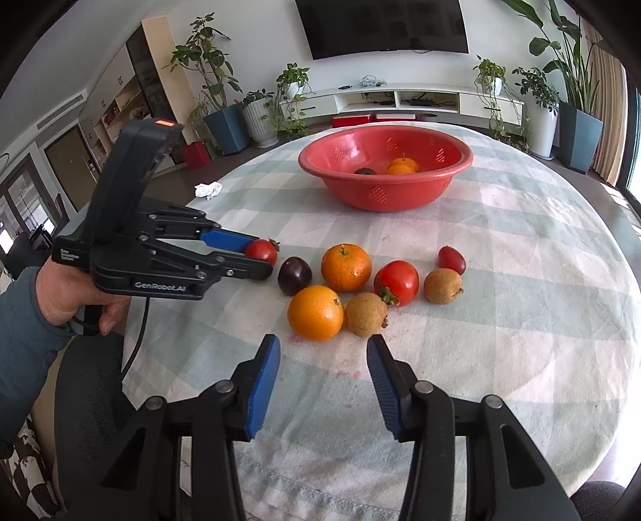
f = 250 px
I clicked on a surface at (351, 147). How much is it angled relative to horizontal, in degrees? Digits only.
68
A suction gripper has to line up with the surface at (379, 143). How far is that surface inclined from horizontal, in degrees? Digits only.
65
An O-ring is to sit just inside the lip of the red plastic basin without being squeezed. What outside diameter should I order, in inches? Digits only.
7.3
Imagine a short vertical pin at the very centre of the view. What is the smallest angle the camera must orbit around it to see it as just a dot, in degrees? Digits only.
47
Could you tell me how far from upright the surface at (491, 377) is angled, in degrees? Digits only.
90
